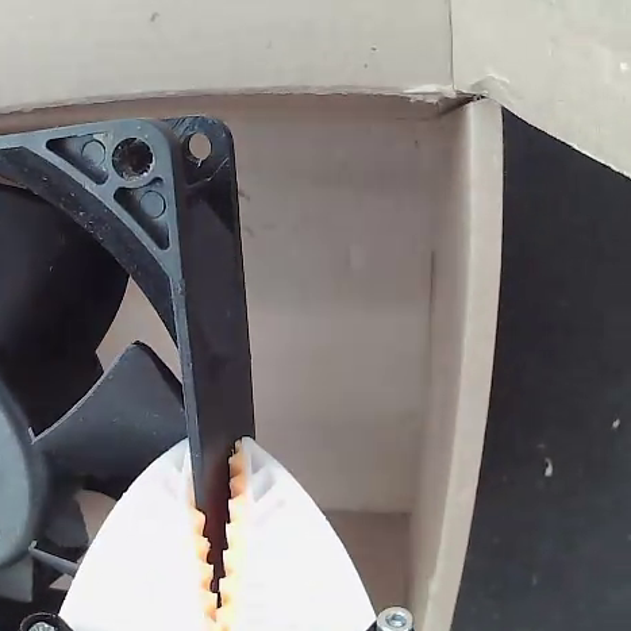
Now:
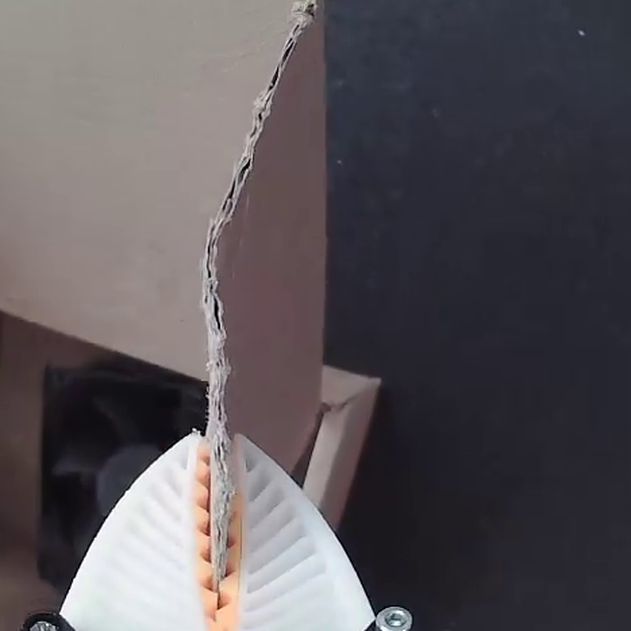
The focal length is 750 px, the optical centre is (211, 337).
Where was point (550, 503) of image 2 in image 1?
out of view
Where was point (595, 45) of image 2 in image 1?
out of view
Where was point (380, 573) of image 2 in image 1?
[522, 364]
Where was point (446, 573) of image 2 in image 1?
[599, 340]
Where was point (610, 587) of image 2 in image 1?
out of view
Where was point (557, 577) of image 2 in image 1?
out of view
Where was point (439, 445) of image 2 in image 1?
[545, 176]
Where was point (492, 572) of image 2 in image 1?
out of view
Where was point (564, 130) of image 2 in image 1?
out of view
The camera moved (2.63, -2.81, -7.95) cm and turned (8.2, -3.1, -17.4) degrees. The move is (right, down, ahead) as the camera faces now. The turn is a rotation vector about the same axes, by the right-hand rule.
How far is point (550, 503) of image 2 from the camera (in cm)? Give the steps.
In image 1: out of view, so can't triangulate
Depth ≈ 25.2 cm
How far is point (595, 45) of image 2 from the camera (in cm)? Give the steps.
In image 1: out of view, so can't triangulate
Depth ≈ 24.0 cm
